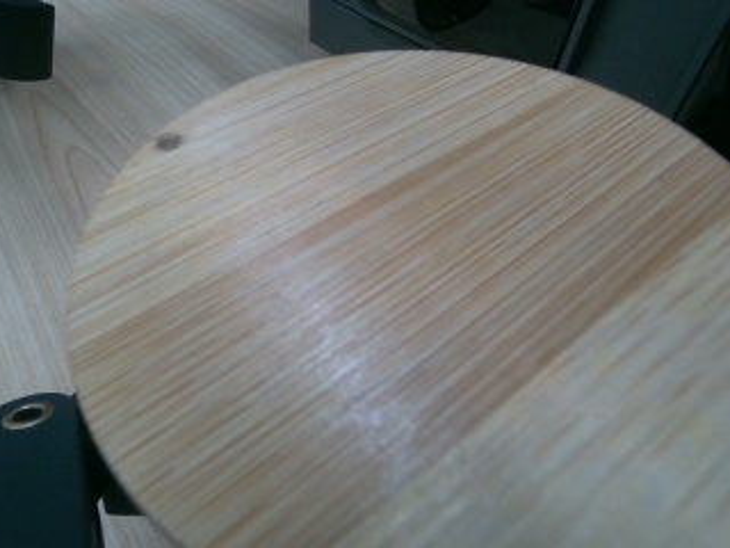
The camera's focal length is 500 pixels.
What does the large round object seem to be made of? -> Wood, probably bamboo
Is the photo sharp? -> No, it is somewhat soft and grainy, with a patch of glare on the round surface.
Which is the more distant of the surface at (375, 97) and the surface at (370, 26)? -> the surface at (370, 26)
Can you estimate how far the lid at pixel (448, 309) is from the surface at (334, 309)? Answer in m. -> 0.011 meters
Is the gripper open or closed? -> It's hard to tell, as only dark parts at the edges are visible and the jaws can't be clearly made out.
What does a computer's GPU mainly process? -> Graphics and parallel calculations
